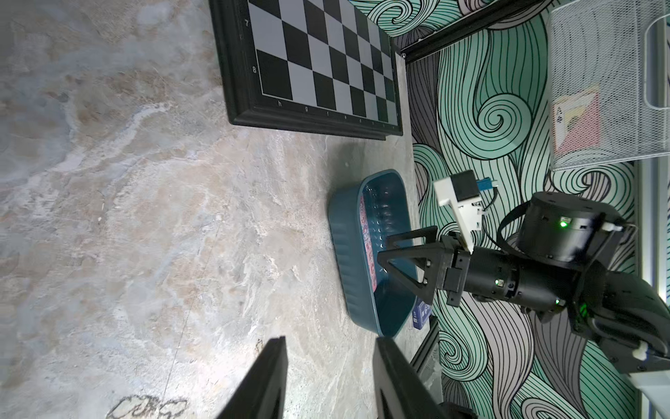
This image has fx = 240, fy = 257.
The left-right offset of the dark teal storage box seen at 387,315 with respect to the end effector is 10.1 cm to the right.
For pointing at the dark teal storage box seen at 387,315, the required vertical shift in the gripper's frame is down.
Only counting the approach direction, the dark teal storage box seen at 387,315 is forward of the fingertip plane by 23.4 cm.
